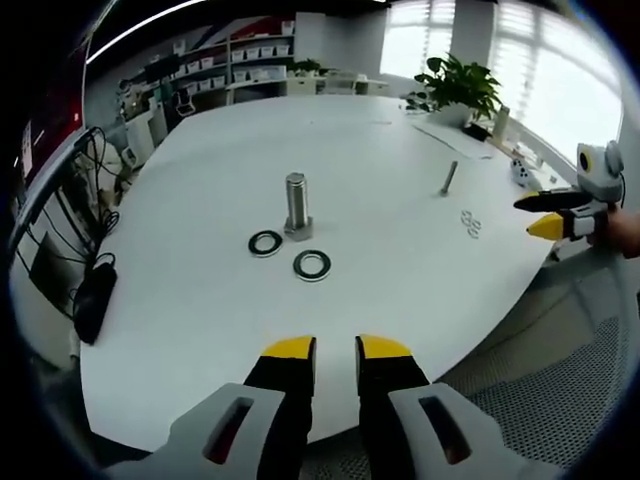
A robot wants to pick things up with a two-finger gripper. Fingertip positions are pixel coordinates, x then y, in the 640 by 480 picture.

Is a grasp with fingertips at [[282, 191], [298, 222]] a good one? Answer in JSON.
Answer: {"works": true}

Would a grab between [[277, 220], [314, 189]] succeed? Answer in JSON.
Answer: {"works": true}

